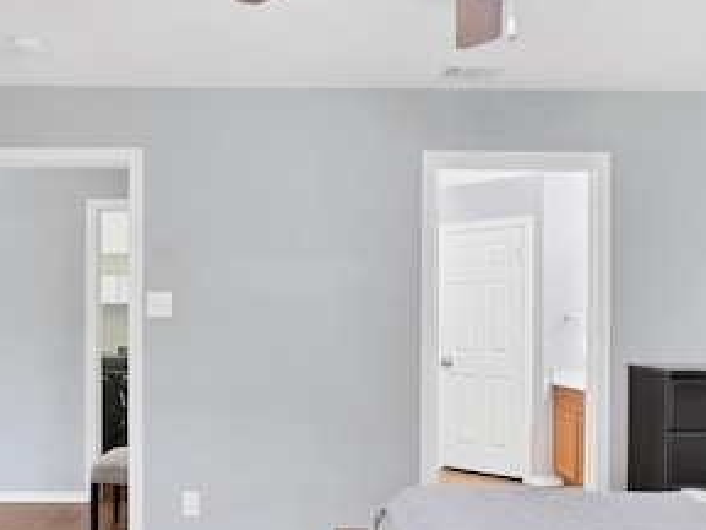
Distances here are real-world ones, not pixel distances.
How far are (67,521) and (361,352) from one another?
2193 mm

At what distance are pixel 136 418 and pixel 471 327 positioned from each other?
10.8 ft

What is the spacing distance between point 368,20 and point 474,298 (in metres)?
3.52

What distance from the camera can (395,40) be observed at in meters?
3.14

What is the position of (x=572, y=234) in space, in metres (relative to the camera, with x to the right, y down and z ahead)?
(1.60, -0.20, 5.67)

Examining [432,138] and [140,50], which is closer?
[140,50]

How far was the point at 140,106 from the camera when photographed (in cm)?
366

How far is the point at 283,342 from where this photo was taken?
3612 millimetres

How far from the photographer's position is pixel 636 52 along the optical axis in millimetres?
3334

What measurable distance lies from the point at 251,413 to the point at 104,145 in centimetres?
148

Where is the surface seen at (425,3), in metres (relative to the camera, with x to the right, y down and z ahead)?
(0.25, -0.92, 2.80)

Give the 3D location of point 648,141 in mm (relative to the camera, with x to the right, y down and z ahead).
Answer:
(1436, -590, 3843)

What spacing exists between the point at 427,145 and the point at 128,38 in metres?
1.49

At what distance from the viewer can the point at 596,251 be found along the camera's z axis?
3.77 metres

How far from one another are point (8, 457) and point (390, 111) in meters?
3.33

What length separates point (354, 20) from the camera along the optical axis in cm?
293

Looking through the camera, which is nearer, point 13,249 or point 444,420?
point 13,249

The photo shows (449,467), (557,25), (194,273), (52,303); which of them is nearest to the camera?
(557,25)

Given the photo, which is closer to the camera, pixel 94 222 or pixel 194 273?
pixel 194 273

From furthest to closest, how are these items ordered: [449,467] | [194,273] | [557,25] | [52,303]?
[449,467] > [52,303] > [194,273] > [557,25]

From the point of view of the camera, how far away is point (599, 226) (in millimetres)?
3779

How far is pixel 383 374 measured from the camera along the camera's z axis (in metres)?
3.64

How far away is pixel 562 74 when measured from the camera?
359cm
